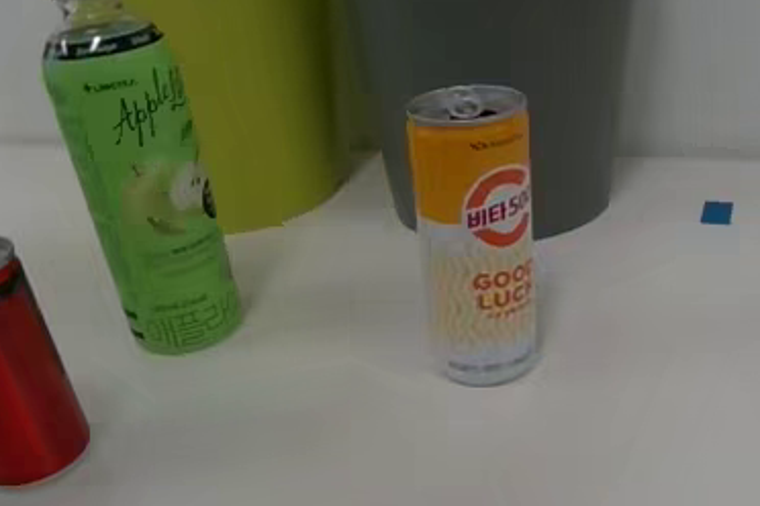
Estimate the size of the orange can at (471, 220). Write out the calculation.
True span: about 13.9 cm
Edges: (466, 86), (479, 383)
Span in the image = sqrt((479 - 466)^2 + (383 - 86)^2) = 297 px
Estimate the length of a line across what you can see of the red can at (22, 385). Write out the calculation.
True span: about 9.9 cm
Edges: (22, 266), (22, 484)
Span in the image = 484 - 266 = 218 px
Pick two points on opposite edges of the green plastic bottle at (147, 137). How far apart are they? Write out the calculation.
True span: about 6.0 cm
Edges: (75, 163), (193, 122)
Span in the image = sqrt((193 - 75)^2 + (163 - 122)^2) = 125 px
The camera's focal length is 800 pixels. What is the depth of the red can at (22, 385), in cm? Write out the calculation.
Depth = focal length * true span / span in the image = 800 * 9.9 / 218 = 36.3 cm
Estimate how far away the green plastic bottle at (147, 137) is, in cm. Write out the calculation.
Depth = focal length * true span / span in the image = 800 * 6.0 / 125 = 38.4 cm
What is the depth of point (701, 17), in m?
0.574
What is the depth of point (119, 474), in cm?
36.7
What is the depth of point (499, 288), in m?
0.367
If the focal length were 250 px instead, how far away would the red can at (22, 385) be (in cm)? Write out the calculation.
Depth = focal length * true span / span in the image = 250 * 9.9 / 218 = 11.4 cm
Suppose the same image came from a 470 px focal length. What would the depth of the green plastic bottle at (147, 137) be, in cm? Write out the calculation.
Depth = focal length * true span / span in the image = 470 * 6.0 / 125 = 22.6 cm
